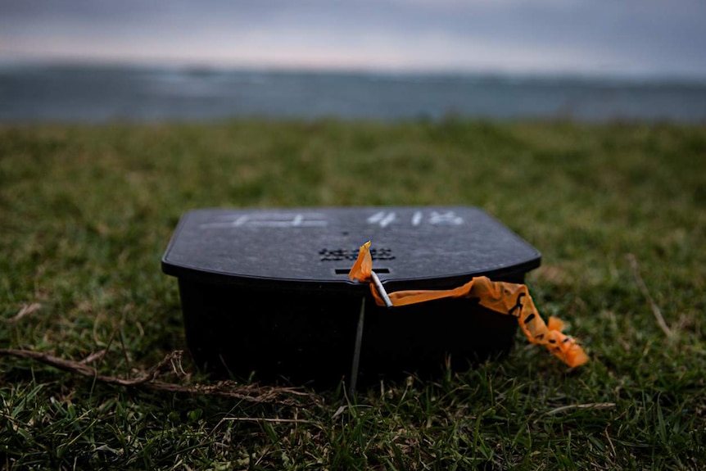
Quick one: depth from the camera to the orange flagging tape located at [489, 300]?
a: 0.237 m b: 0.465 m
b
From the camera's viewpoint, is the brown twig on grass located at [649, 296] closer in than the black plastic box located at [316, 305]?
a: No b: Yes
a
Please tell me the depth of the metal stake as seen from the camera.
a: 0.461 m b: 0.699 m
a
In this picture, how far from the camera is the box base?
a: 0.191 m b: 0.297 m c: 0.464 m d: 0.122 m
c
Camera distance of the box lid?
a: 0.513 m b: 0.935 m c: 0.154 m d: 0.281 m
a
